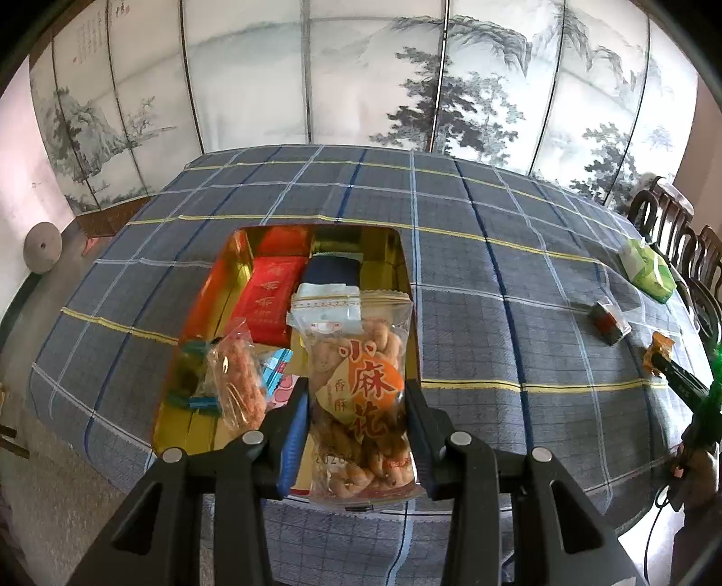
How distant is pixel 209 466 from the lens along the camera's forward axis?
0.210 feet

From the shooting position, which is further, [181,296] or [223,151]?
[223,151]

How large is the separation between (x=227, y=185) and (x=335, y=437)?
0.509m

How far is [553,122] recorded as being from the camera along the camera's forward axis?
72.8 centimetres

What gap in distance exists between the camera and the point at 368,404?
0.318 feet

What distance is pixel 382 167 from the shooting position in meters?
0.486

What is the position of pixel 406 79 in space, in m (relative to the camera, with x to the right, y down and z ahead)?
(0.180, -0.829, 0.716)

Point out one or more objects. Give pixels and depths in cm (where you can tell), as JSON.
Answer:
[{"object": "white packet", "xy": [325, 293]}, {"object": "dark packet", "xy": [331, 271], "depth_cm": 25.7}, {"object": "red box", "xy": [270, 298], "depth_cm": 25.1}, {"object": "gold tray", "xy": [212, 288], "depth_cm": 23.0}]

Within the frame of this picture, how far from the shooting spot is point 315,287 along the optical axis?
0.232 metres

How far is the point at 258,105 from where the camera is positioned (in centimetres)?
82.9

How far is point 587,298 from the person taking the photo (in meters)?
0.287

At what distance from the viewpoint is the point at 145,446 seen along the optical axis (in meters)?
0.166

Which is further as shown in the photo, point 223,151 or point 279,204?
point 223,151

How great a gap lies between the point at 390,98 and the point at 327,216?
0.794 m

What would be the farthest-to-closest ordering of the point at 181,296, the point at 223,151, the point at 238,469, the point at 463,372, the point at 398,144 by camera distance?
the point at 398,144
the point at 223,151
the point at 181,296
the point at 463,372
the point at 238,469

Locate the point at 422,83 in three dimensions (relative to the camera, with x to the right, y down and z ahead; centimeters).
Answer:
(23.6, -81.5, 71.8)

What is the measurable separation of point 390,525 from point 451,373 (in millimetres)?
135

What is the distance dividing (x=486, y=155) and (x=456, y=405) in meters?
1.108
